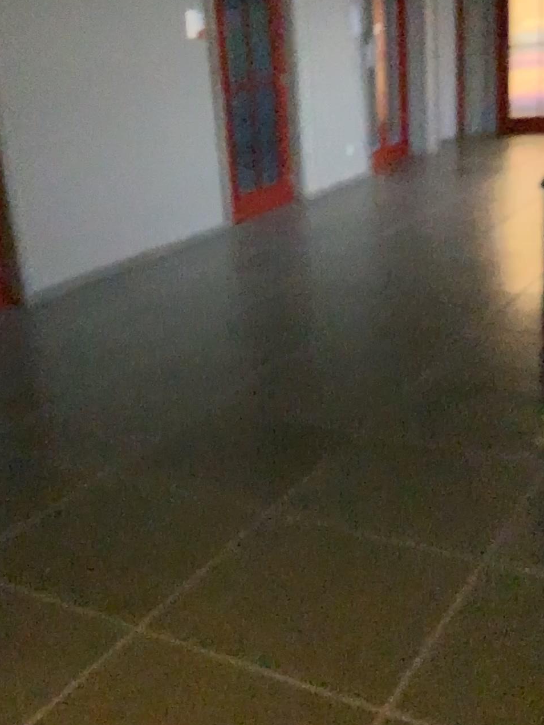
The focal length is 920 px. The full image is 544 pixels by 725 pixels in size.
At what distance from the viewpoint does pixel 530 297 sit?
501 centimetres

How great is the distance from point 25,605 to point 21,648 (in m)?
0.19

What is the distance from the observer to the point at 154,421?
12.2ft

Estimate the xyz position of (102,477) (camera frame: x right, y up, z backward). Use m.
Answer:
(-0.60, -0.41, -3.25)

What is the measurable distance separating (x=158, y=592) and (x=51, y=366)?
214 cm

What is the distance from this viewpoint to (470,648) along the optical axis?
88.1 inches

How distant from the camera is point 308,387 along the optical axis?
12.9ft

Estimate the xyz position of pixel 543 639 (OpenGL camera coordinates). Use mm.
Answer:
(642, -657, -2243)

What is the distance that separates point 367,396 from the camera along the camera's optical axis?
12.5ft

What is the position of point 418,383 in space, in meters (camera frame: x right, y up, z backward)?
(0.62, -0.09, -3.92)

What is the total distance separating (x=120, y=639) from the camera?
92.3 inches

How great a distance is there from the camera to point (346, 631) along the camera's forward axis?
2329 millimetres

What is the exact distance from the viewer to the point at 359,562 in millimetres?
2625

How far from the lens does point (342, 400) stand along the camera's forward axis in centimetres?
379
